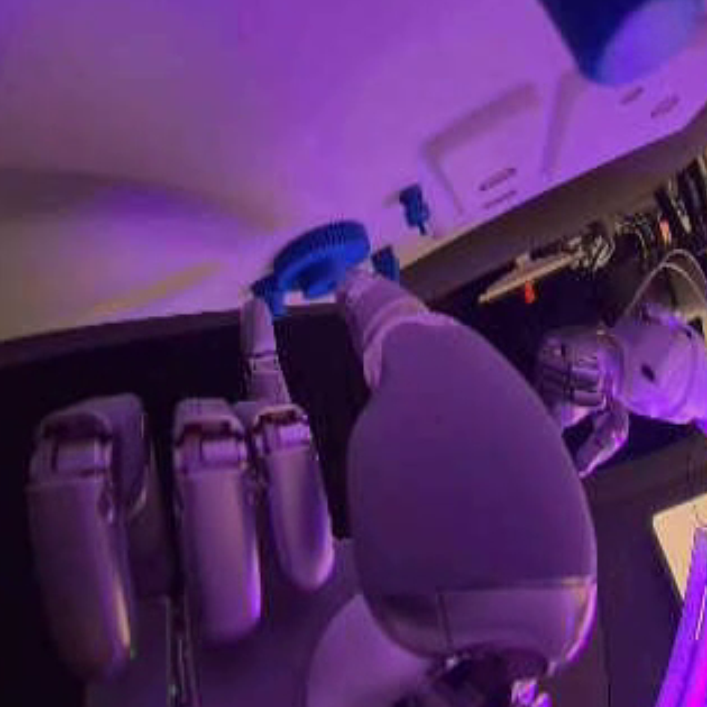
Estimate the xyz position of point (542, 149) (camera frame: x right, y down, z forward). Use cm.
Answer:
(10.8, -9.4, 13.9)

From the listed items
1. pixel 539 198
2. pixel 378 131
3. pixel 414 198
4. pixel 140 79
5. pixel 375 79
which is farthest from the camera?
pixel 539 198

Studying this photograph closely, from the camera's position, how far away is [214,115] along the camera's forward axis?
63 mm

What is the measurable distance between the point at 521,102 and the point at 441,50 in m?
0.06

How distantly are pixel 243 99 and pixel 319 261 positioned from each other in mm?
102

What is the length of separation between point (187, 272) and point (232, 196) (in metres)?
0.05

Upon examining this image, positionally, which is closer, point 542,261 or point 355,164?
point 355,164

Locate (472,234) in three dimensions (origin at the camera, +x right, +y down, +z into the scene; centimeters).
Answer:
(12.3, -9.9, 29.0)

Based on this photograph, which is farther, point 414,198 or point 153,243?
point 414,198

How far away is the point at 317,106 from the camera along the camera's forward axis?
74mm

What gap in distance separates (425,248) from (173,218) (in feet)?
0.73

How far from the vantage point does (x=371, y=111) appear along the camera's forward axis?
83mm

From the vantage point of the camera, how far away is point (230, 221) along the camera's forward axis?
0.11 meters

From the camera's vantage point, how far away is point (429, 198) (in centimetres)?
16.7

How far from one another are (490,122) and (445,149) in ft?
0.07

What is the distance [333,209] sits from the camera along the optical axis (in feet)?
0.46

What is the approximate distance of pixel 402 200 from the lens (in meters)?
0.15

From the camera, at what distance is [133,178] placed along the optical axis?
0.215 feet

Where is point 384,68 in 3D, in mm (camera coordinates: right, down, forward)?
(9, -60, 66)

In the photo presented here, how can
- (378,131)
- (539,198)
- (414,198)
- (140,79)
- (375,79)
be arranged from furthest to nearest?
(539,198) → (414,198) → (378,131) → (375,79) → (140,79)

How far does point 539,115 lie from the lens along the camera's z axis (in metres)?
0.11

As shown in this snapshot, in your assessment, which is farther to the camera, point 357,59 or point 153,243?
point 153,243
